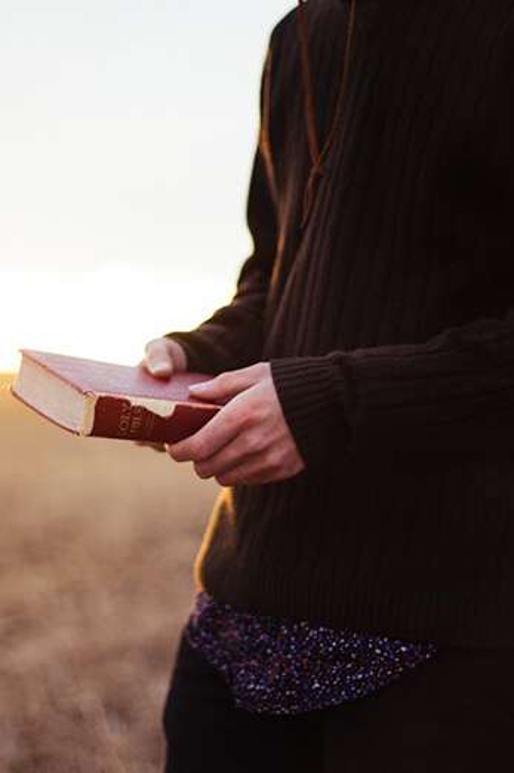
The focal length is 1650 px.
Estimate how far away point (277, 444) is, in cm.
137.4
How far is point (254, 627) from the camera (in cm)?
153.9
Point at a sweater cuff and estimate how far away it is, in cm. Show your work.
Location: (313, 405)
Edge pixels: (298, 357), (328, 456)
Span in pixels = √((328 − 298)² + (456 − 357)²) = 103 px
Actual span ≈ 8.7 cm
Depth = focal length × actual span / span in pixels = 1650 × 8.7 / 103 = 139.4 cm
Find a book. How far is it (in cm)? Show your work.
Location: (110, 399)
Edge pixels: (15, 379), (212, 416)
Span in pixels = √((212 − 15)² + (416 − 379)²) = 200 px
Actual span ≈ 16.7 cm
Depth = focal length × actual span / span in pixels = 1650 × 16.7 / 200 = 137.8 cm
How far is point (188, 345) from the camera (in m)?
1.681
